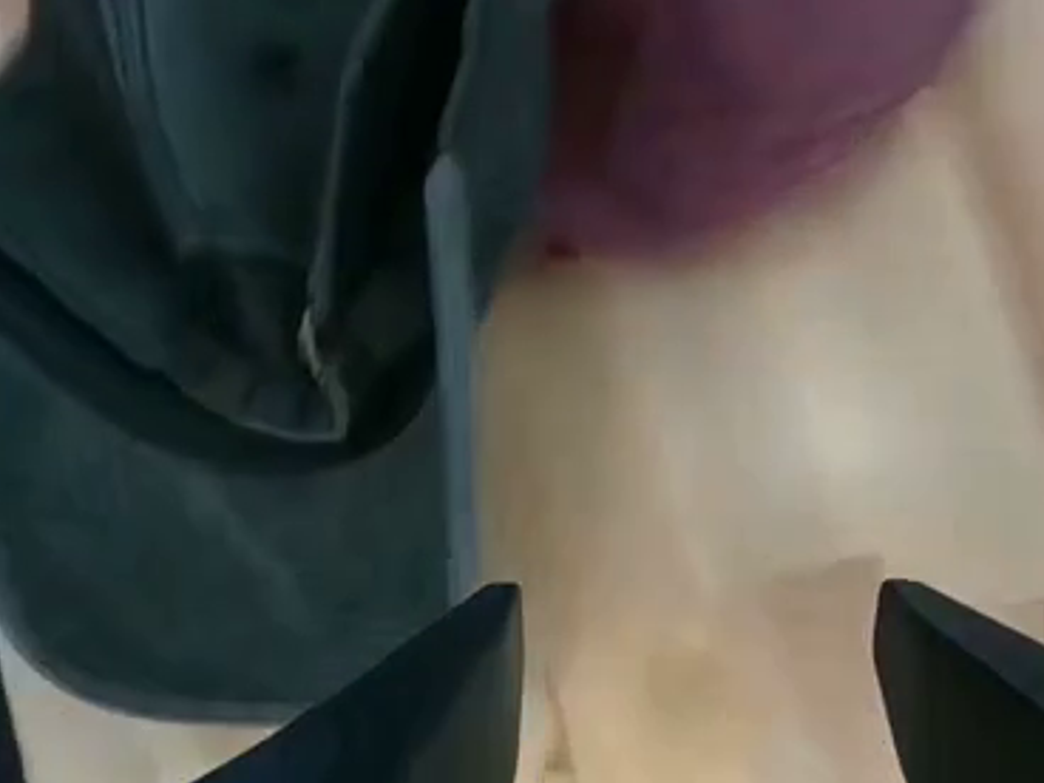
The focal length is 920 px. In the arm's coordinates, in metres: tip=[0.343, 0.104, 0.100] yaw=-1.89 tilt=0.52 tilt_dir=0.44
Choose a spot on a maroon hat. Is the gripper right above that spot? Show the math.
Maroon hat: pixel (719, 83)
Where the gripper would land: (861, 565)
Offset right in the picture ≈ -0.029 m
Offset up in the picture ≈ 0.111 m
Picture right, in the arm's axes = (cos(yaw), sin(yaw)) = (cos(-1.89), sin(-1.89)) = (-0.314, -0.949)
Picture up, in the arm's axes = (-sin(yaw), cos(yaw)) = (0.949, -0.314)
Move = offset right · picture right + offset up · picture up = -0.029 · (-0.314, -0.949) + 0.111 · (0.949, -0.314) = (0.114, -0.007) m
Target = tip + move = (0.343, 0.104) + (0.114, -0.007) = (0.457, 0.097) m
Length of the move = √(0.114² + (-0.007)²) = 0.114 m
Lined up (within 0.02 m)? 0.114 ≥ 0.02, so no
